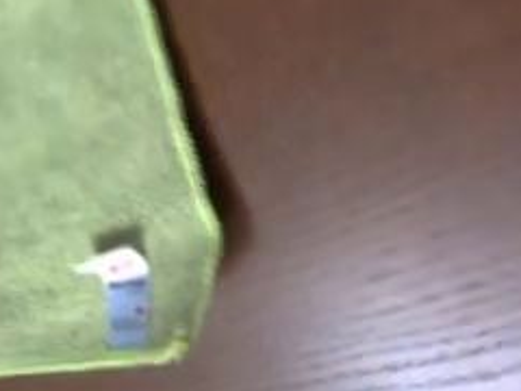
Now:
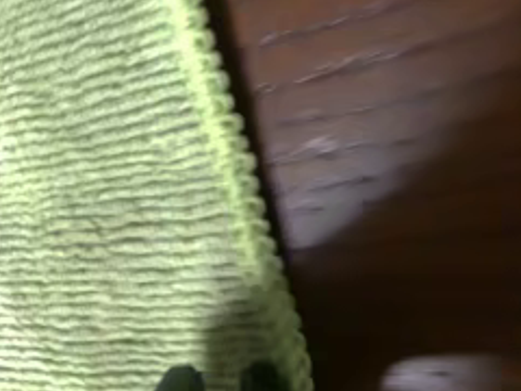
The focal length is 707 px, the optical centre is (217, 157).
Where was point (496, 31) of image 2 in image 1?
out of view
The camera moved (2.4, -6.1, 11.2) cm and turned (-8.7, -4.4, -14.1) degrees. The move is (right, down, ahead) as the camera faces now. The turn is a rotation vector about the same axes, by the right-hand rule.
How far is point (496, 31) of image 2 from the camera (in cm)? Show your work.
Same point in image 1: out of view, so can't triangulate
Depth: about 7.1 cm
